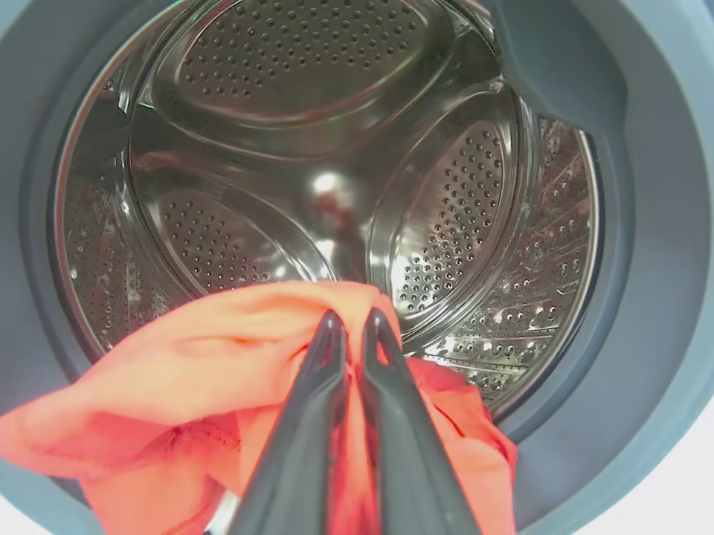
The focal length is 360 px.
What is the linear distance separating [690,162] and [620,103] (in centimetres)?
2.9

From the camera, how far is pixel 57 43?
12.5 centimetres

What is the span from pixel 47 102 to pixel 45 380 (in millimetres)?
132

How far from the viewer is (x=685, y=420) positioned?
0.153 meters

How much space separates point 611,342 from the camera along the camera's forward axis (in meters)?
0.167

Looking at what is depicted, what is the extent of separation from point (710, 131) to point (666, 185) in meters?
0.023

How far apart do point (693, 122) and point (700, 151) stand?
1.0cm

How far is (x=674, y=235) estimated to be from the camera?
0.129m

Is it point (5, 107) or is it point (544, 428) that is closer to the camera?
point (5, 107)

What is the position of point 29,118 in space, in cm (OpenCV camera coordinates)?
(-13.3, -6.1, 14.2)

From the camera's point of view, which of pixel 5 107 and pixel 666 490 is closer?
pixel 5 107

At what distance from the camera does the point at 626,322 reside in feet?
0.523

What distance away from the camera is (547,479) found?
180mm

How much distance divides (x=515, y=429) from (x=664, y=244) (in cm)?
13.2

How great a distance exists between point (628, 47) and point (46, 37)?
0.597 feet

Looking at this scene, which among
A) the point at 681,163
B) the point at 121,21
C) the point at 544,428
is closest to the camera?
the point at 681,163

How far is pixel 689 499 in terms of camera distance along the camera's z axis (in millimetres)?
180

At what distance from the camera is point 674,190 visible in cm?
12.2

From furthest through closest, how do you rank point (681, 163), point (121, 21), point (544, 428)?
1. point (544, 428)
2. point (121, 21)
3. point (681, 163)

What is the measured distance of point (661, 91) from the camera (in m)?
0.105

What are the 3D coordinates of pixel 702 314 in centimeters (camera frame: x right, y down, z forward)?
(12.9, 1.7, 13.0)

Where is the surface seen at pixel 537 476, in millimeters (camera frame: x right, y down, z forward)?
(97, 112, 185)

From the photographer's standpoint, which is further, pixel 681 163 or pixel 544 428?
pixel 544 428
